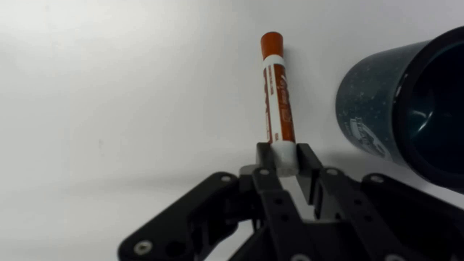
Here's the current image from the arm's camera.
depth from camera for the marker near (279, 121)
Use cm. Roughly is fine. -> Approximately 17 centimetres.
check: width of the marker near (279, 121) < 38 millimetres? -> Yes.
